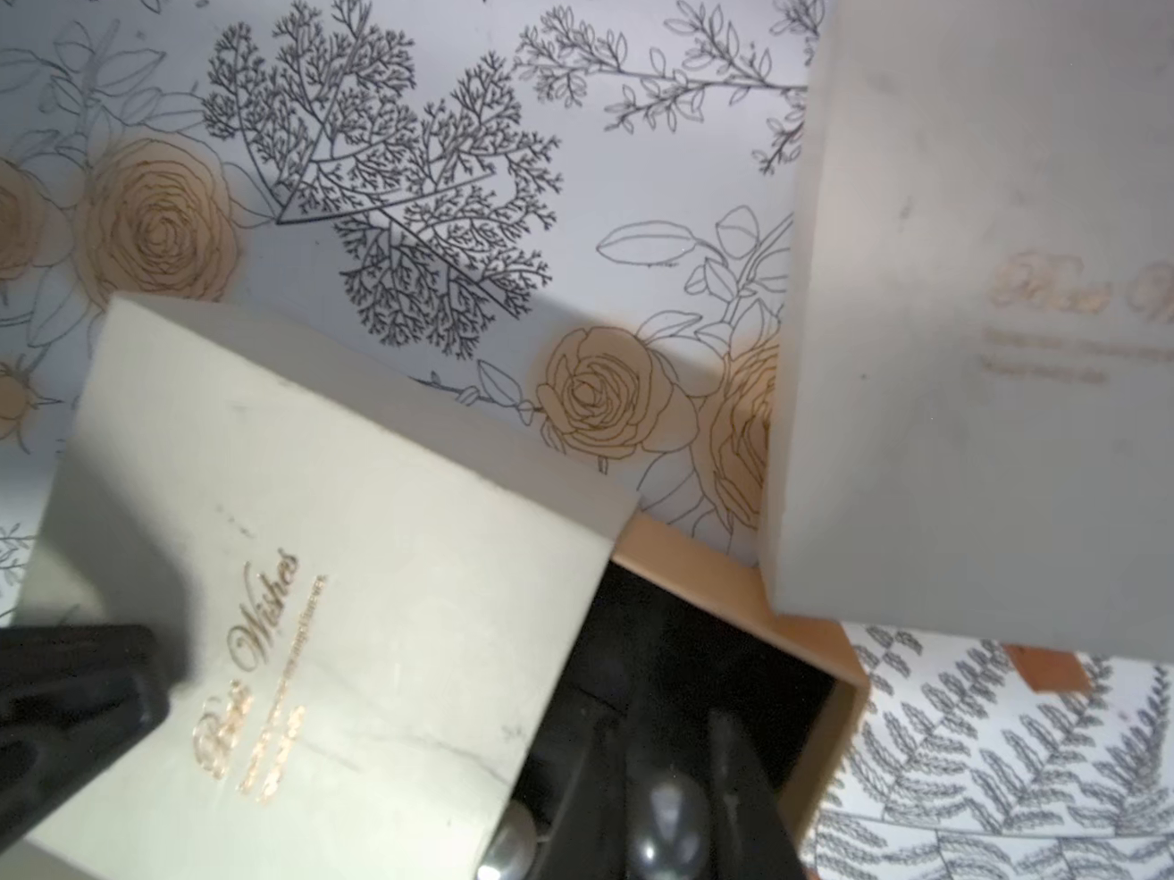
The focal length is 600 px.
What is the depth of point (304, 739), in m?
0.102
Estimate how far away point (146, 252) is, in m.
0.135
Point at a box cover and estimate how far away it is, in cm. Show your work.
Position in the image: (357, 553)
Edges: (38, 539), (526, 748)
Apparent span = √((526 − 38)² + (748 − 539)²) = 531 px
Actual span ≈ 9.1 cm
Distance from the camera = focal length × actual span / apparent span = 600 × 9.1 / 531 = 10.3 cm
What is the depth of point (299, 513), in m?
0.100
